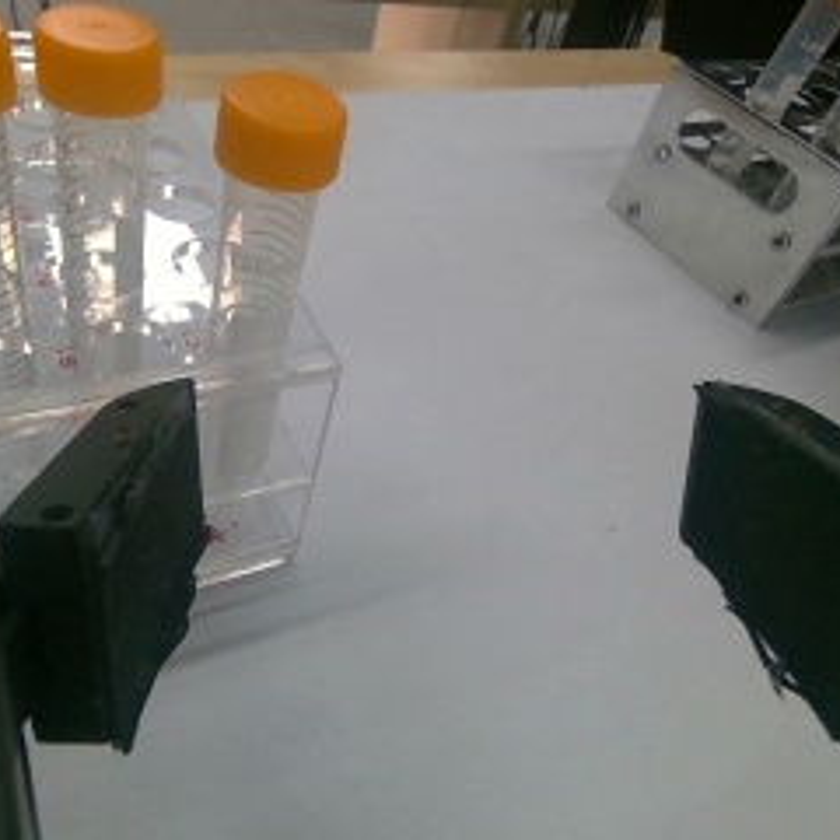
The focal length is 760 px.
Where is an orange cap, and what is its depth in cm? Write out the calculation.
Position in the image: (281, 117)
Edges: (217, 121), (345, 142)
Size in pixels = sqrt((345 - 217)^2 + (142 - 121)^2) = 130 px
Real size: about 2.0 cm
Distance from the camera = focal length * real size / size in pixels = 760 * 2.0 / 130 = 11.7 cm
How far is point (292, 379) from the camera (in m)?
0.153
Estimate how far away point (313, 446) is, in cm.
17.1
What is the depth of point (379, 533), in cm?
21.7
